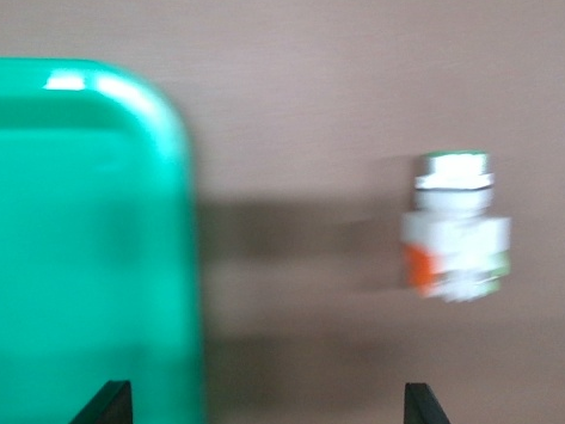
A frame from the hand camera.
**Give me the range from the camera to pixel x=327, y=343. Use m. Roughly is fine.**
0.23 m from the camera.

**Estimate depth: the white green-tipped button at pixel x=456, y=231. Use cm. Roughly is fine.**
Approximately 19 cm.

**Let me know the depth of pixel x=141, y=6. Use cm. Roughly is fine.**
20 cm.

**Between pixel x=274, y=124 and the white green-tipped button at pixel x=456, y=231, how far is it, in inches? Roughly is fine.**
About 4 in apart.

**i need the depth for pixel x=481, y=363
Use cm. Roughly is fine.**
Roughly 24 cm from the viewpoint.

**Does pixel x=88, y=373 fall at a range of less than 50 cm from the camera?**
yes

